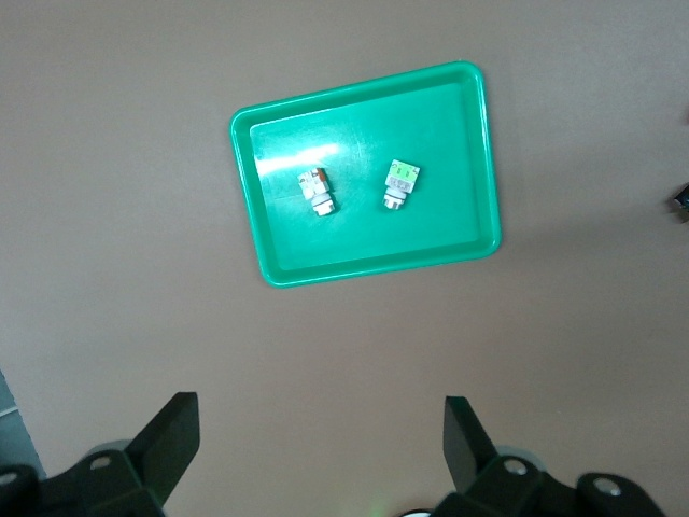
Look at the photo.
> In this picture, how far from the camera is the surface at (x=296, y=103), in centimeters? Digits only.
55.2
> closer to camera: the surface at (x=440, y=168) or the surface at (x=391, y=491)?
surface at (x=440, y=168)
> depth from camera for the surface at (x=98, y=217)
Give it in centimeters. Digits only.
63.8
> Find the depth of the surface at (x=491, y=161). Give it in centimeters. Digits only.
53.8
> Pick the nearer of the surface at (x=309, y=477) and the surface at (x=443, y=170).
surface at (x=443, y=170)
